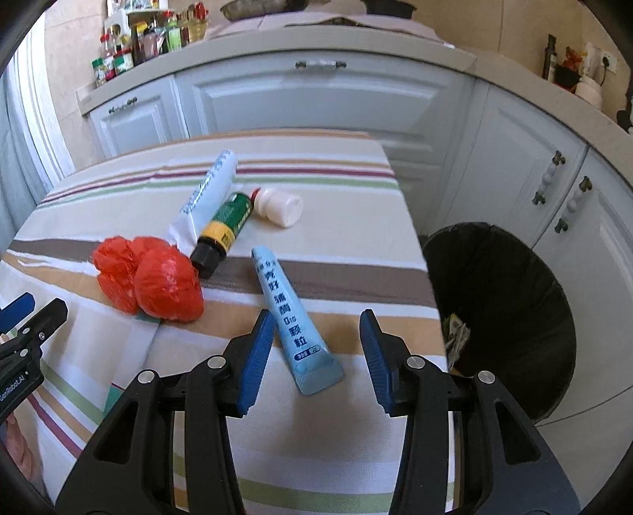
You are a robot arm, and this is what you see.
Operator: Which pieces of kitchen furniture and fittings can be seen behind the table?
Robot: White cabinets, a countertop and a black-lined bin
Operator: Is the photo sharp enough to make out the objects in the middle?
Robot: Yes, the objects in the middle are clear and easy to make out.
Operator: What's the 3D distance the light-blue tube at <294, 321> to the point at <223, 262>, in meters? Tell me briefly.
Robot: Approximately 0.074 m.
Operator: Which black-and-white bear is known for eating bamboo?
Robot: The giant panda
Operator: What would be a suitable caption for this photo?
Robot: A gripper reaches toward small items on a striped cloth in a kitchen.
